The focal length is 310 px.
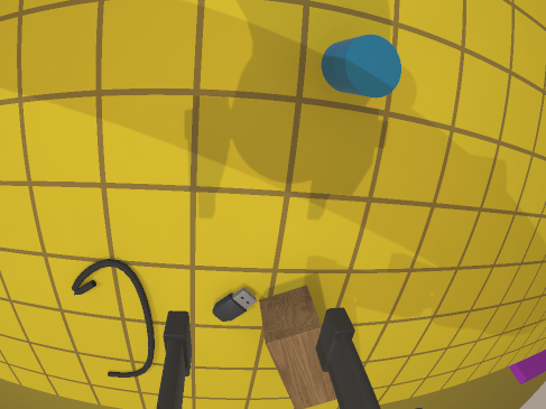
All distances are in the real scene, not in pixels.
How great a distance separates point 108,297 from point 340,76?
22.6cm

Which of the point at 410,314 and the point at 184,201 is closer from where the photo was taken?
the point at 184,201

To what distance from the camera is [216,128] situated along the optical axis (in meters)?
0.17

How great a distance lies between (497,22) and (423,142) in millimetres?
126

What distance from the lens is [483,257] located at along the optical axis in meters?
0.26

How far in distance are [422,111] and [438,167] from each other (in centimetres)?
4.5

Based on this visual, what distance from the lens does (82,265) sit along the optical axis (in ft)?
0.64

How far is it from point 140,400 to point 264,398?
0.14 meters

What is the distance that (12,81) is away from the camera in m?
0.14

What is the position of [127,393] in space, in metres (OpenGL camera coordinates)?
(-0.154, -0.213, -0.266)

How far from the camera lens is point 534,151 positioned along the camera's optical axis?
21.9 centimetres

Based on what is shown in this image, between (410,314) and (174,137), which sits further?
(410,314)

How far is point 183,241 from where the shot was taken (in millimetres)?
200

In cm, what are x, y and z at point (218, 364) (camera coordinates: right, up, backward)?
(-4.7, -15.1, -25.7)

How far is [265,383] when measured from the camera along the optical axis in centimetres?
27.9

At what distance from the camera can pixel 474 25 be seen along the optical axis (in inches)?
6.60

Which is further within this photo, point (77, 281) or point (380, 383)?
point (380, 383)
